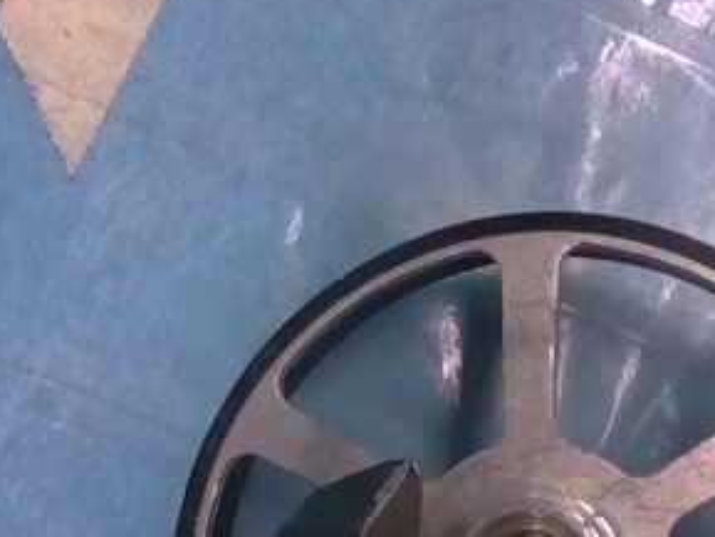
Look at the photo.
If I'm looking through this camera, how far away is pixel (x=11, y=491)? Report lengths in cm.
12.9
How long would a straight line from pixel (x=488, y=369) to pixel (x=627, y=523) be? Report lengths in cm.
2.9
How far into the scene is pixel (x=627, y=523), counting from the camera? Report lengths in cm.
10.6
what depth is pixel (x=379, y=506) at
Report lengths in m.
0.089
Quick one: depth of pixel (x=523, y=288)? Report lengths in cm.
12.4
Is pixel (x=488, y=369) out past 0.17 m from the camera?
Nope
